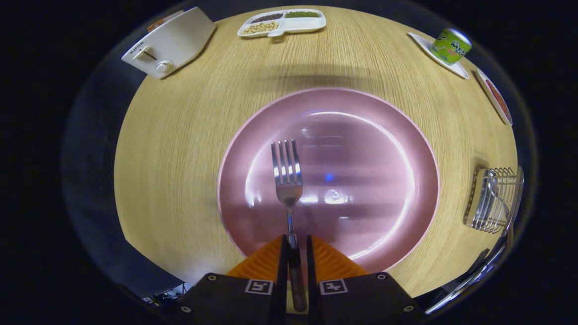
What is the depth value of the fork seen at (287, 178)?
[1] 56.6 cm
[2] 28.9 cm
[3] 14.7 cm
[3]
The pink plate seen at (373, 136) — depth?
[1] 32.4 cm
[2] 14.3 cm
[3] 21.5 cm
[2]
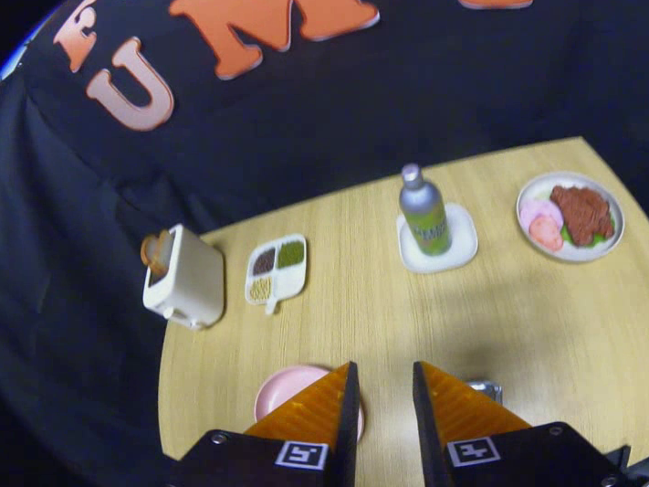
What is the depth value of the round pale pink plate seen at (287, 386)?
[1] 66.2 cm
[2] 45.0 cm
[2]
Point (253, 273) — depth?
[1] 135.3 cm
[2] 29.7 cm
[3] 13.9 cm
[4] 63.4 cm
[4]
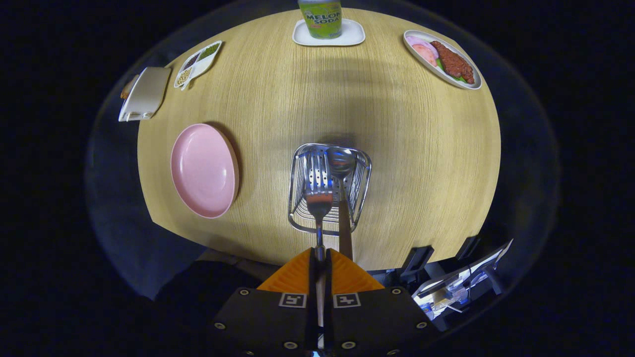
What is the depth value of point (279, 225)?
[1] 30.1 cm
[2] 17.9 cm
[1]
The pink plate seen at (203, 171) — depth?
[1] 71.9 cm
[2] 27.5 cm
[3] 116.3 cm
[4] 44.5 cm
[2]
